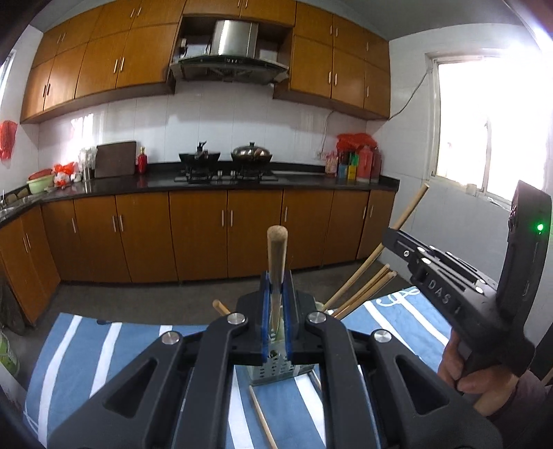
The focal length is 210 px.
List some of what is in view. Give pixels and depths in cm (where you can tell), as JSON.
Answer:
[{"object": "cabinets", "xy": [200, 234], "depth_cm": 135.3}, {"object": "striped cloth", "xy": [86, 349]}]

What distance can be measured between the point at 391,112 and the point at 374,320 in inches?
81.51

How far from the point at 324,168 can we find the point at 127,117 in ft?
6.459

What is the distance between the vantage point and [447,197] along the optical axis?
1.296 meters

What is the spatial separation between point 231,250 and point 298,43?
5.684 ft

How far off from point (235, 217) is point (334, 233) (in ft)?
2.720

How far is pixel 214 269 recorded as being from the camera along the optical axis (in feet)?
4.874

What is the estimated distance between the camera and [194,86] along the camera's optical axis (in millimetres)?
1442

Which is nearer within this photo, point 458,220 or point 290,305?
point 290,305

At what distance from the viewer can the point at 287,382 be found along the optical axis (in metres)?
0.311

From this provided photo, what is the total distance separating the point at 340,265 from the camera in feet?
6.344

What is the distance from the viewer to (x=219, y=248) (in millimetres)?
1437

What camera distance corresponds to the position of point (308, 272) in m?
1.797

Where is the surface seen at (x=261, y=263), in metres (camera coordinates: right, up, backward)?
(-0.106, -0.290, -1.597)

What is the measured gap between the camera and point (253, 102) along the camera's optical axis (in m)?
1.662

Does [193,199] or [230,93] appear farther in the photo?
[230,93]

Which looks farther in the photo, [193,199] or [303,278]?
[303,278]

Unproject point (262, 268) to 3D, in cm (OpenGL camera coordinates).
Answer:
(-10.5, -33.7, -161.7)
